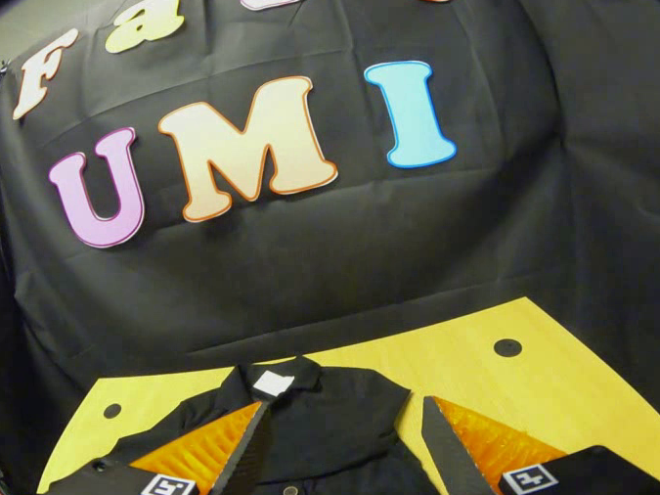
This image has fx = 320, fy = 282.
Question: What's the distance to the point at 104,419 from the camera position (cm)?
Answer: As far as I can tell, the point at 104,419 is 45.9 cm from the camera.

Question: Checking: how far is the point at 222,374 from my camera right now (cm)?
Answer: The camera's distance to the point at 222,374 comes out to 59.0 cm.

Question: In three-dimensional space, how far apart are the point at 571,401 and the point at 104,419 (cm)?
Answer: A straight line from the point at 571,401 to the point at 104,419 would be 85.8 cm long.

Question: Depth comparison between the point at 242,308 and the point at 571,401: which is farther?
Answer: Of the point at 242,308 and the point at 571,401, the more distant from the viewpoint is the point at 242,308.

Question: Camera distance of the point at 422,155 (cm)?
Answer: From the lens, the point at 422,155 is about 69.5 cm away.

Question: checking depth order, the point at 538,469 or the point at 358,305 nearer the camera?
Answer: For the point at 538,469 versus the point at 358,305, closer to the camera is the point at 538,469.

